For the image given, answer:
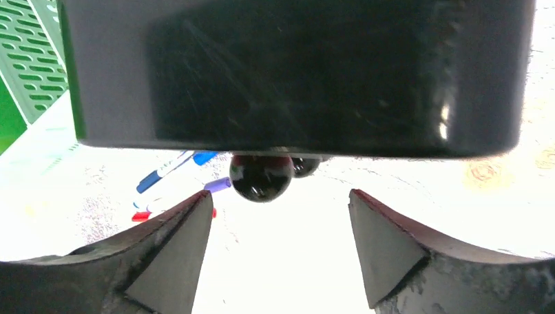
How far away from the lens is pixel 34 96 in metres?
0.33

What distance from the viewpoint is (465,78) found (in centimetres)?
8.1

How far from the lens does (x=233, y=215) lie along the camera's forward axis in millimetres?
334

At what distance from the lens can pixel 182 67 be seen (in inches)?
4.34

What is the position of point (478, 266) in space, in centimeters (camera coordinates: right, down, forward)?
(3.6, 1.9, 5.1)

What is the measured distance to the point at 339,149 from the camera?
0.10 m

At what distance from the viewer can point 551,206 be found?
22.7 cm

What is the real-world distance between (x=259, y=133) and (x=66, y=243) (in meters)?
0.49

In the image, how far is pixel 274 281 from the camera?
0.33 m

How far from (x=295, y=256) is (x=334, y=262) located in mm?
41

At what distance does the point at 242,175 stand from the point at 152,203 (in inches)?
11.14

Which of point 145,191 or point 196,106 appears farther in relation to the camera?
point 145,191

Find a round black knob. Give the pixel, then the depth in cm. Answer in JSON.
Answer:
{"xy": [262, 174], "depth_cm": 13.1}

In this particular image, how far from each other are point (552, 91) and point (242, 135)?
24.6cm

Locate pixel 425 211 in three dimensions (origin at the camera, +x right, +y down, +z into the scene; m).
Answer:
(0.132, 0.048, 0.261)

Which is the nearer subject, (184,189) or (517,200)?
(517,200)

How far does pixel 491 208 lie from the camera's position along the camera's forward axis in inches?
9.53

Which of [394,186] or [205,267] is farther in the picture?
[205,267]
